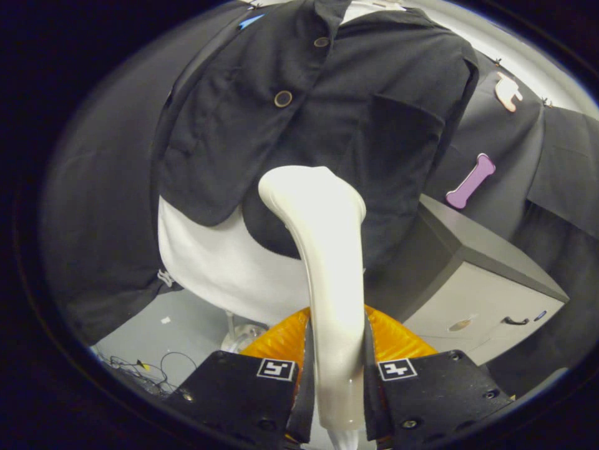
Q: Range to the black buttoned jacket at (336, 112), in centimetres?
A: roughly 18.3 centimeters
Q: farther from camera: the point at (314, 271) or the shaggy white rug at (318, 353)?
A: not visible
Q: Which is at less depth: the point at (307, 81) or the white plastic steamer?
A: the white plastic steamer
